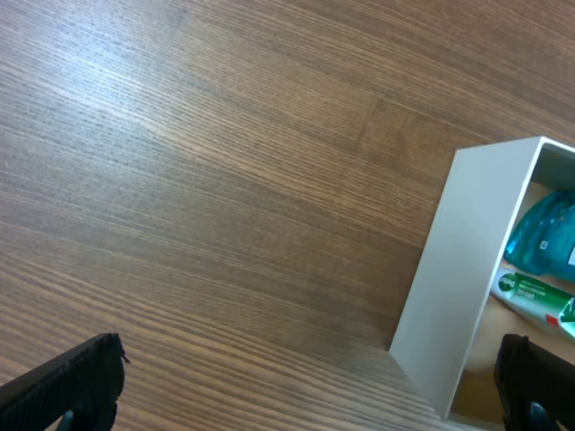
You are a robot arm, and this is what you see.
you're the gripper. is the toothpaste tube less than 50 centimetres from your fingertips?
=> yep
